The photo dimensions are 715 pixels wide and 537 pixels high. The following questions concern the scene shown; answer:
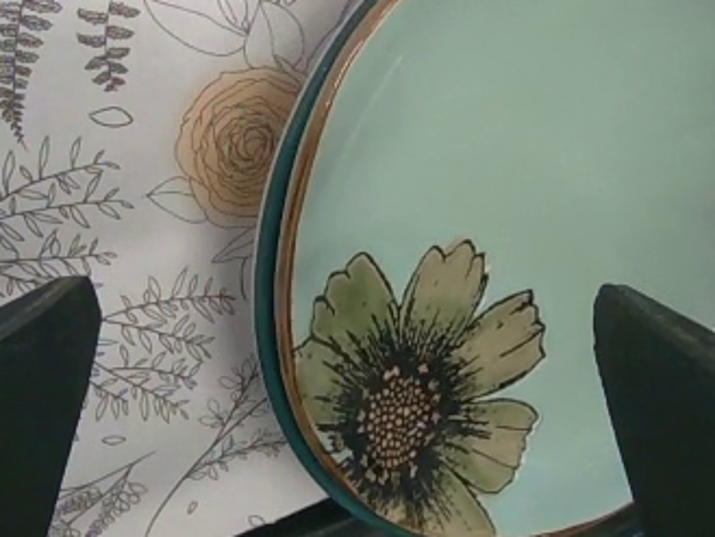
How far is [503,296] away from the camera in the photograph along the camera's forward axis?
243 mm

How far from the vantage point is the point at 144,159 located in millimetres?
197

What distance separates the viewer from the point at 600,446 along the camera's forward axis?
0.905 ft

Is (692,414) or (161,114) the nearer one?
(692,414)

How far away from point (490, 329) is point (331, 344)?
5.3 cm

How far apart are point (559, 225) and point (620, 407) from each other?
113 millimetres

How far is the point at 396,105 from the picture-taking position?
202mm

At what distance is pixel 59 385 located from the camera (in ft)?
0.439

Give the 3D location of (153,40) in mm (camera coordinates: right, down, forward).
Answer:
(-46, -51, 187)

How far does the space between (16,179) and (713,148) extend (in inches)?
7.77

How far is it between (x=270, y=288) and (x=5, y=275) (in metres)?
0.060

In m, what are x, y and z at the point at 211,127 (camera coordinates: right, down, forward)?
(-0.035, -0.034, 0.202)

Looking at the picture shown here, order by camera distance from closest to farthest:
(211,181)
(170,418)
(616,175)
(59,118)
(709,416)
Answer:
(709,416) < (59,118) < (211,181) < (170,418) < (616,175)

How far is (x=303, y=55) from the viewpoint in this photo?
8.06 inches

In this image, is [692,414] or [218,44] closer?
[692,414]

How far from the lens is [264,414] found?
240 millimetres

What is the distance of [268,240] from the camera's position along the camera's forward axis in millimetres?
195

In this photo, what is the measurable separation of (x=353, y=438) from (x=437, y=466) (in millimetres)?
34

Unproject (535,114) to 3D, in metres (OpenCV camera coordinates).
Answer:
(0.048, -0.041, 0.226)

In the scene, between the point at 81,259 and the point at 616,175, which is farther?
the point at 616,175

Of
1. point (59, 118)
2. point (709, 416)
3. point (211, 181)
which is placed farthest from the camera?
point (211, 181)

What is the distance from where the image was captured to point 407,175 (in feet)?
0.700
